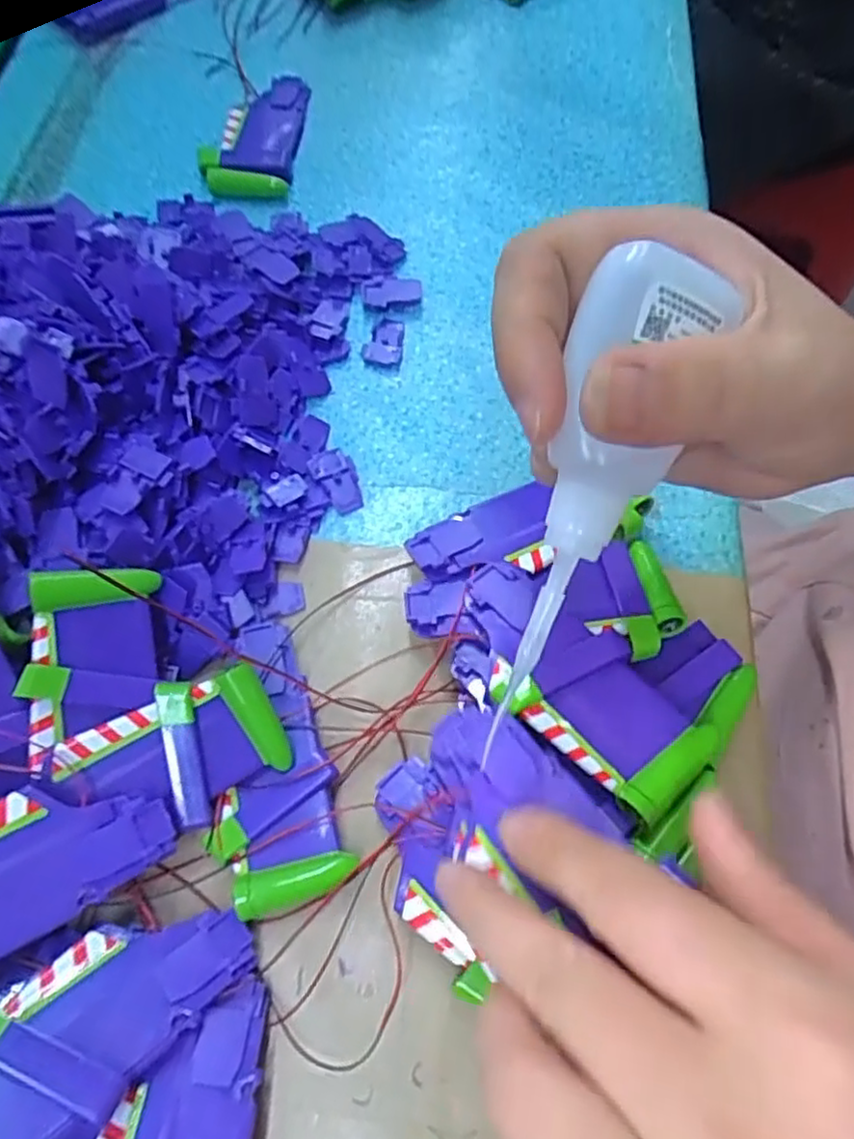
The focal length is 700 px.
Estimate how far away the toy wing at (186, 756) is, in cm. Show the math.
Edge pixels: (58, 790), (256, 673)
True size ~ 7.1 cm
Apparent size = sqrt((256 - 58)**2 + (790 - 673)**2) = 230 px
Depth = focal length * true size / apparent size = 700 * 7.1 / 230 = 21.6 cm
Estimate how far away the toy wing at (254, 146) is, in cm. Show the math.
Edge pixels: (280, 76), (280, 200)
True size ~ 6.2 cm
Apparent size = 200 - 76 = 124 px
Depth = focal length * true size / apparent size = 700 * 6.2 / 124 = 35.0 cm
